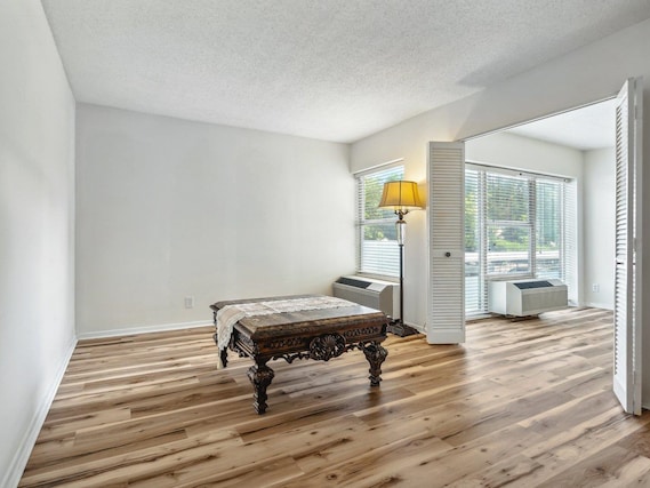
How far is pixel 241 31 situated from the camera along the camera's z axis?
2.46 m

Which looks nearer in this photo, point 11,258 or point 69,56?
point 11,258

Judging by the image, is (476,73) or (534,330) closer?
(476,73)

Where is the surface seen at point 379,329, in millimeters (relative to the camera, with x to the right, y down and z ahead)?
(385, 608, 2628)

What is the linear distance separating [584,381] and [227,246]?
364cm

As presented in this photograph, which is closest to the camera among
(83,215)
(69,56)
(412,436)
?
(412,436)

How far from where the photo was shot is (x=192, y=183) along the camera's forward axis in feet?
13.8

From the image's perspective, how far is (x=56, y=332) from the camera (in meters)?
2.64

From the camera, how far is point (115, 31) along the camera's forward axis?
7.99 feet

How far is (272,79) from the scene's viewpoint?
319cm

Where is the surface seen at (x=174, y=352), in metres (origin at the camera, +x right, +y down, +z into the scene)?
(-1.39, 1.00, 3.33)

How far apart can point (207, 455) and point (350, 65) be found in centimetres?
285

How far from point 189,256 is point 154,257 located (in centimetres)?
37

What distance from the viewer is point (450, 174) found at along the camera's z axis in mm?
3747

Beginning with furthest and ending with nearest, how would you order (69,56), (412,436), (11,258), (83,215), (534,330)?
(534,330), (83,215), (69,56), (412,436), (11,258)

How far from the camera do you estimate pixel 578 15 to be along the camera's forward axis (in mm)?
2357

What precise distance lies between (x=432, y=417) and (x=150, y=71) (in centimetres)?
332

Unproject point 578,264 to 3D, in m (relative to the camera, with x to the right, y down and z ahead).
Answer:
(3.83, 0.31, 5.75)

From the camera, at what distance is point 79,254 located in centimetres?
367

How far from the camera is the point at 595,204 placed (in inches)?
226

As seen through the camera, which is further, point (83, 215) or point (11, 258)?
point (83, 215)

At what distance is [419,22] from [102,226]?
11.5ft

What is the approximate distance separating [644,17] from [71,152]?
15.0 feet
